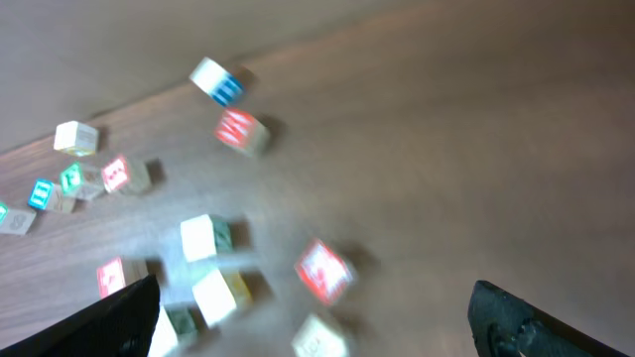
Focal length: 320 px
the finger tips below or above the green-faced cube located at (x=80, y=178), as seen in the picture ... below
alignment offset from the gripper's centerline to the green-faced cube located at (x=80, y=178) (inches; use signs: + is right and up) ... -9.9, -2.8
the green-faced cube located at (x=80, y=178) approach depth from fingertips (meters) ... 0.236
